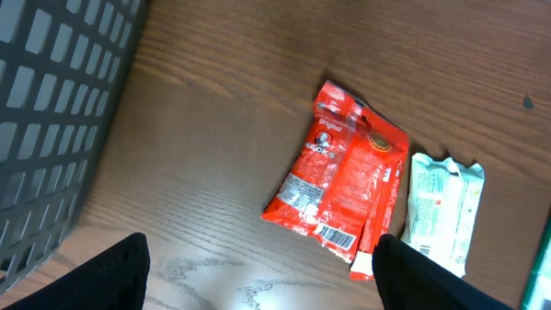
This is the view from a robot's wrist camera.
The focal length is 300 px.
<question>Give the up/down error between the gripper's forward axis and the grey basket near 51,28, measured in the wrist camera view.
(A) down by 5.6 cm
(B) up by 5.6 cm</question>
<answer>(B)</answer>
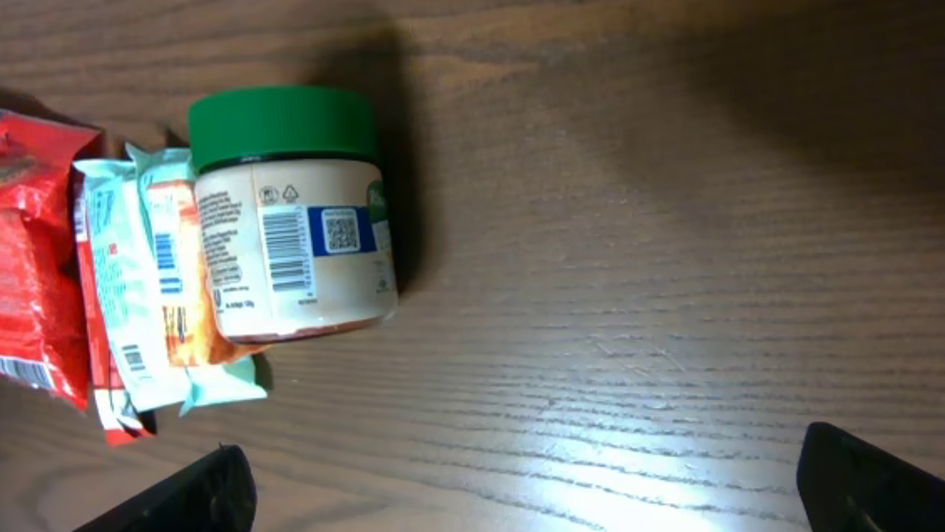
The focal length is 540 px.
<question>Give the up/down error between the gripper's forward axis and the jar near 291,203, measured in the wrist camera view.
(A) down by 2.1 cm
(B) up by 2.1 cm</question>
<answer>(B)</answer>
